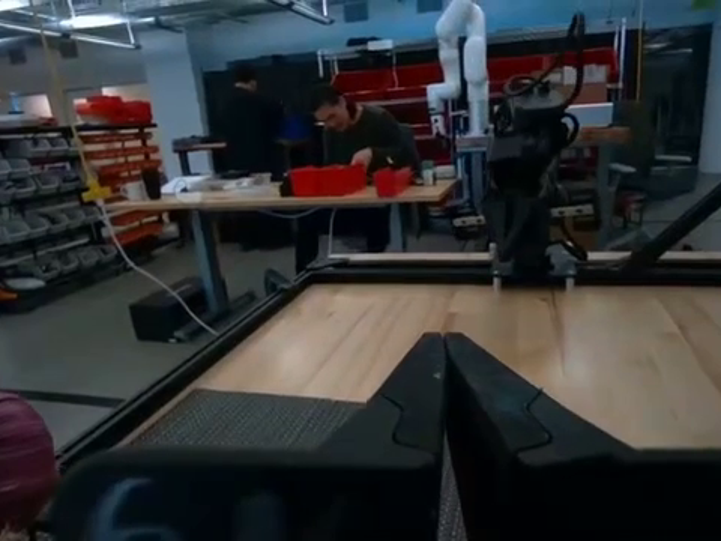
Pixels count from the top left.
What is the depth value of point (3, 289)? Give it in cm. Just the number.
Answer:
368.0
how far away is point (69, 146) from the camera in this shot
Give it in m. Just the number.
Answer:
4.024
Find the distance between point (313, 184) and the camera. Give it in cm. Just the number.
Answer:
249.4
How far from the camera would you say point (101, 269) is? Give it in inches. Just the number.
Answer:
168.8
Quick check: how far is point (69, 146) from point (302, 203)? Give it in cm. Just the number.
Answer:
263.9
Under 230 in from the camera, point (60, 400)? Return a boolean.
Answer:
true
